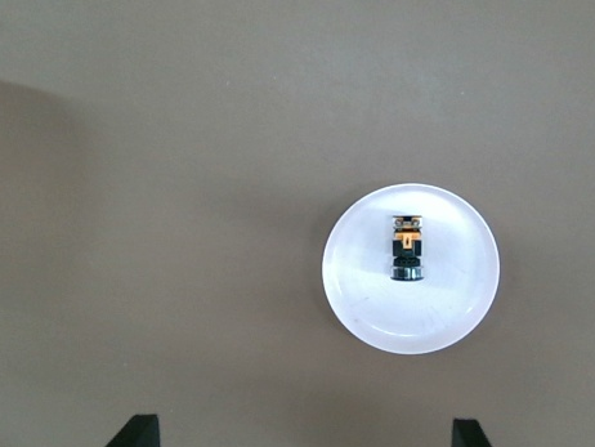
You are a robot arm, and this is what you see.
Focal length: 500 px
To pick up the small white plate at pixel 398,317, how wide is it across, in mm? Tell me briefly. 187 mm
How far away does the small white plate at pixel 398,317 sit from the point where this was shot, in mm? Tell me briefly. I'd estimate 553 mm.
